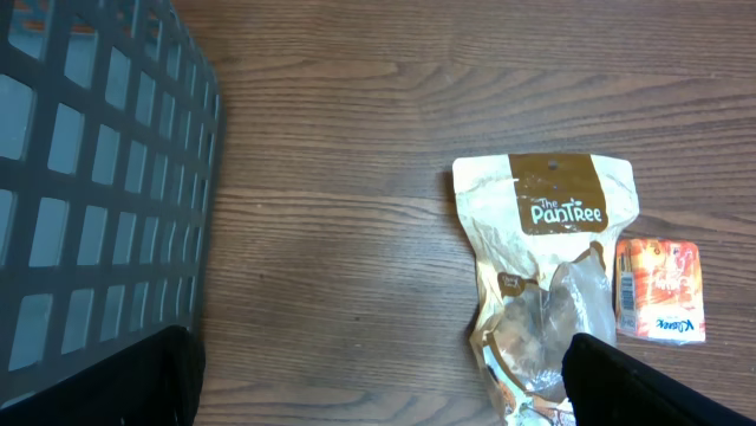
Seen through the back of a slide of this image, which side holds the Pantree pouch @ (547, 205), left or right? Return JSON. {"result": "left"}
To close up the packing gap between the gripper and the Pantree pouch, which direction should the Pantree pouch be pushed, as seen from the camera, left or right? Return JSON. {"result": "left"}
